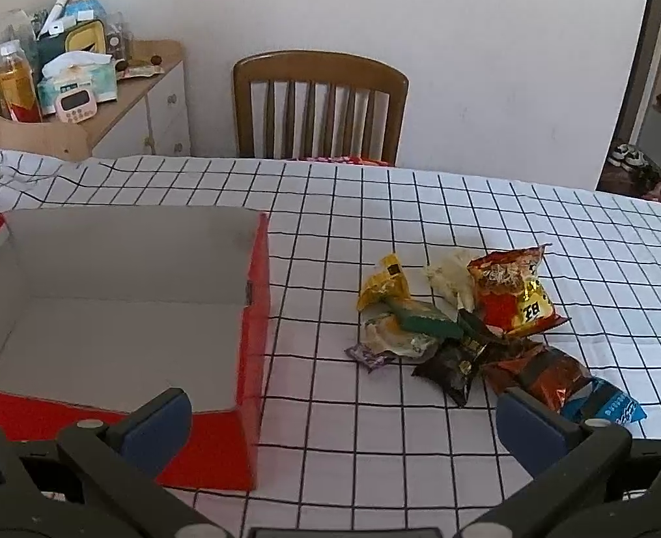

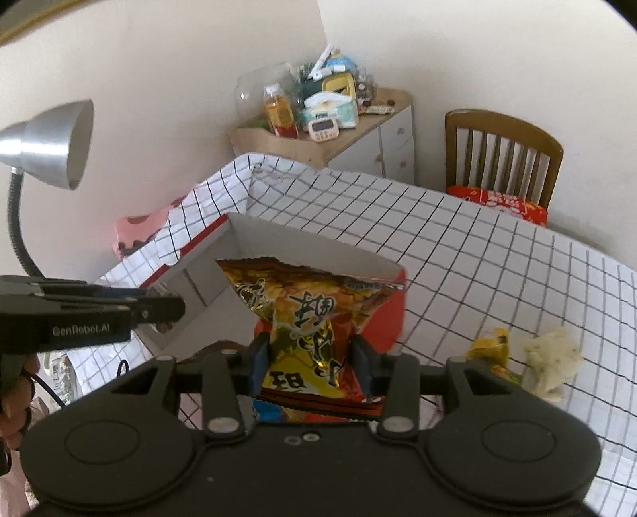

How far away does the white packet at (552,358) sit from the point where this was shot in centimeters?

~23.8 centimeters

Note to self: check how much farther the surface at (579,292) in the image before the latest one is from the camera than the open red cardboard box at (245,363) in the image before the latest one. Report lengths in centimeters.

~22.2 centimeters

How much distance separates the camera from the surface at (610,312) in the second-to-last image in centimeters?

~49.0 centimeters

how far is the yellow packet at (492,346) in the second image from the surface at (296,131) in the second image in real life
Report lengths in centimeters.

~68.8 centimeters

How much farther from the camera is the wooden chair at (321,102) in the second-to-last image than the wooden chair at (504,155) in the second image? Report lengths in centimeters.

40.4 centimeters

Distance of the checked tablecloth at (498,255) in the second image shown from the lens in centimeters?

~39.7 centimeters

